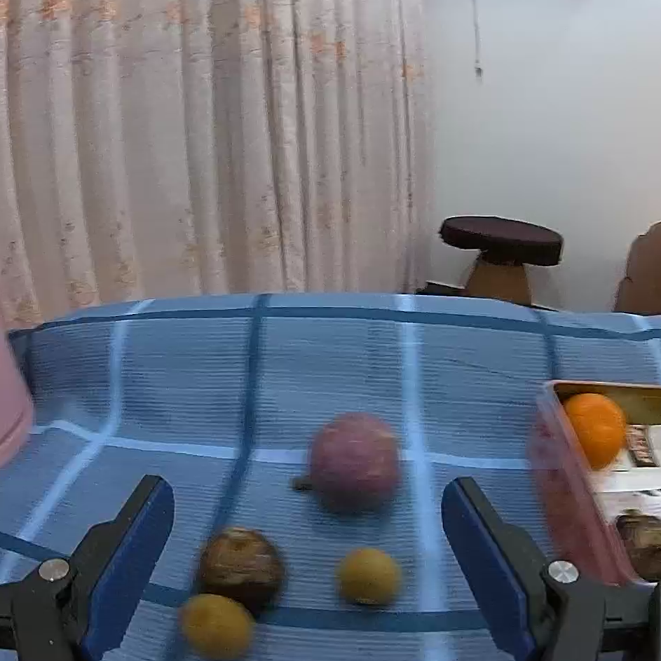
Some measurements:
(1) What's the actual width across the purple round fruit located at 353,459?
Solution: approximately 42 millimetres
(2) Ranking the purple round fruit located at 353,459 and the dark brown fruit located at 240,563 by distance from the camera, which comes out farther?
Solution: the purple round fruit
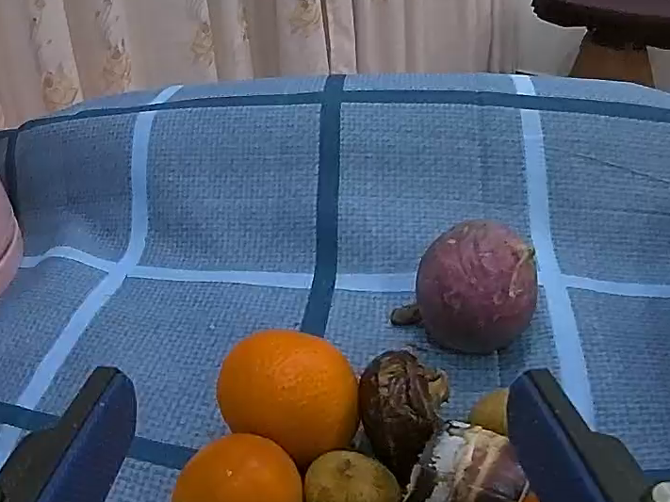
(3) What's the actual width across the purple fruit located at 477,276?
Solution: approximately 44 millimetres
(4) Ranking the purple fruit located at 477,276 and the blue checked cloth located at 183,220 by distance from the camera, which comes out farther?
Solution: the blue checked cloth
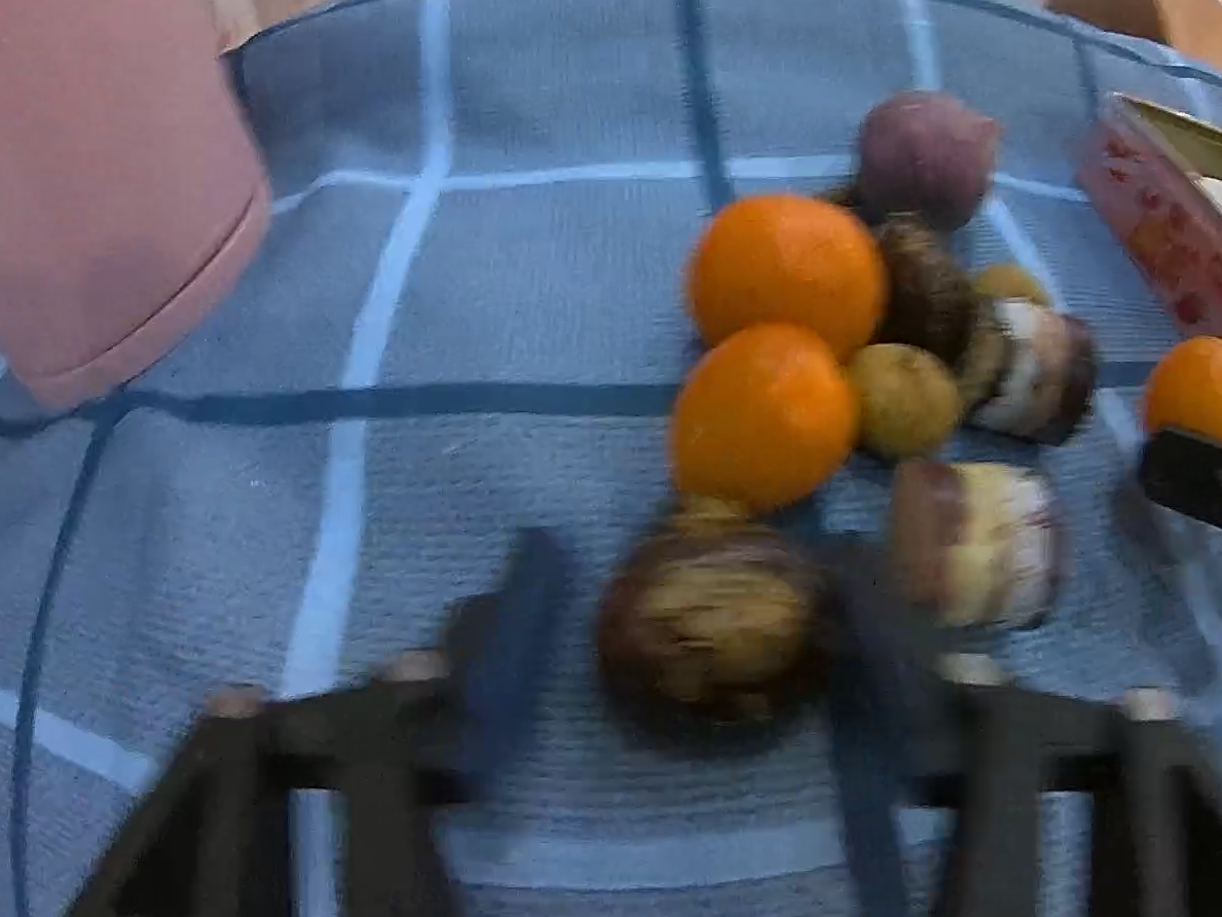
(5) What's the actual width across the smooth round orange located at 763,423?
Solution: approximately 36 millimetres
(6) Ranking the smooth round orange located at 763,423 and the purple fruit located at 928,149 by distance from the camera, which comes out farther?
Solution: the purple fruit
